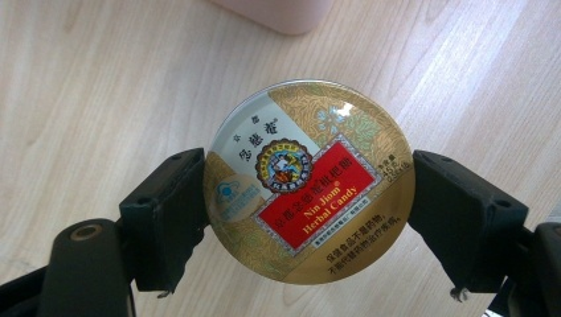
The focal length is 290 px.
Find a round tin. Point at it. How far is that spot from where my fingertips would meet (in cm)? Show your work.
Where the fingertips would meet: at (305, 177), depth ≈ 11.4 cm
Round tin: at (310, 173), depth ≈ 8.6 cm
Forward = object depth − fingertip depth = 8.6 − 11.4 = -2.8 cm
Right of the fingertips ≈ -0.1 cm
Down from the fingertips ≈ -0.3 cm
Straight-line distance = √(forward² + right² + down²) = √((-2.8)² + (-0.1)² + (-0.3)²) = 2.8 cm
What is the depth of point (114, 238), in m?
0.06
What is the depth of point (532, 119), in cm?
17.8
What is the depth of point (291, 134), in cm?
8.3
